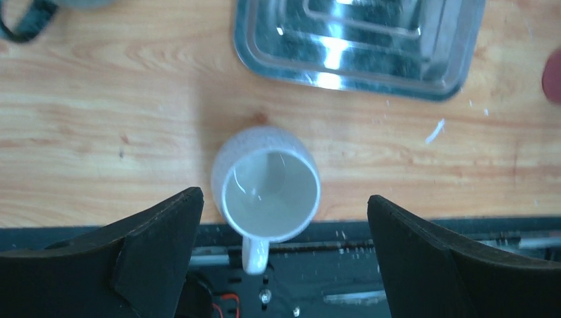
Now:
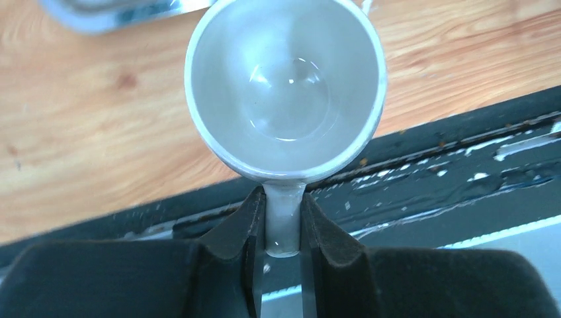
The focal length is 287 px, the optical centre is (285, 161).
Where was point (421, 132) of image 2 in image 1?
[442, 222]
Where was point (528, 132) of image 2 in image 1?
[505, 241]
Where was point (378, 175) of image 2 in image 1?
hidden
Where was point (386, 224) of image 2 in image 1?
hidden
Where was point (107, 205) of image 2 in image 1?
hidden
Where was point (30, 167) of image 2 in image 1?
[130, 160]
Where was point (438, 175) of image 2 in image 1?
hidden
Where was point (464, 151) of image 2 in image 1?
hidden
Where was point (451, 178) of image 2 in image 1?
hidden
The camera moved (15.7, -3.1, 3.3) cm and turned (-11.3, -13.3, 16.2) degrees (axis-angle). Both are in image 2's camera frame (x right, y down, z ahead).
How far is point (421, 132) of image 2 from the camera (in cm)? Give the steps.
Match in image 1: (442, 222)
Lens distortion: small
Corrected for the turn = (442, 222) rotated by (11.3, 13.3, -16.2) degrees = (546, 106)
Shift in x = 546 - 421 = 125 px
Pixels from centre = 546 - 285 = 261 px
Depth = (focal length * move right - pixels from centre * move ahead) / shift = (287 * 15.7 - 261 * 3.3) / 125 = (4505.9 - 861.3) / 125 = 3644.6 / 125 = 29.2 cm
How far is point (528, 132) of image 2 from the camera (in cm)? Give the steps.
Match in image 1: (505, 241)
Lens distortion: small
Corrected for the turn = (505, 241) rotated by (11.3, 13.3, -16.2) degrees = (641, 106)
Shift in x = 641 - 528 = 113 px
Pixels from centre = 641 - 285 = 356 px
Depth = (focal length * move right - pixels from centre * move ahead) / shift = (287 * 15.7 - 356 * 3.3) / 113 = (4505.9 - 1174.8) / 113 = 3331.1 / 113 = 29.5 cm
